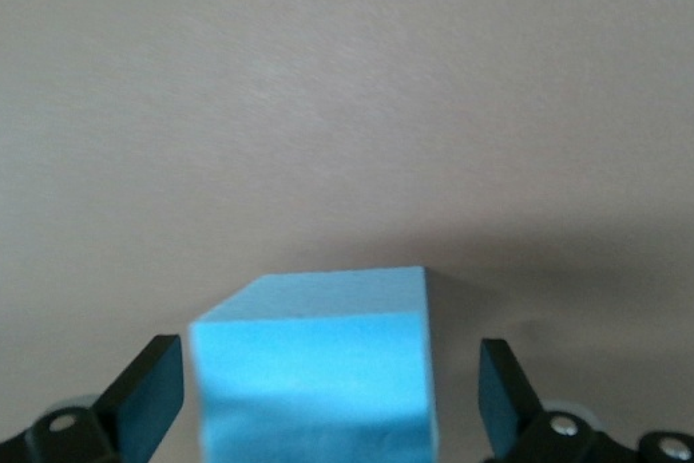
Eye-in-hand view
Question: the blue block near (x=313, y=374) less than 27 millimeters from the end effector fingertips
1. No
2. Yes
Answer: 1.

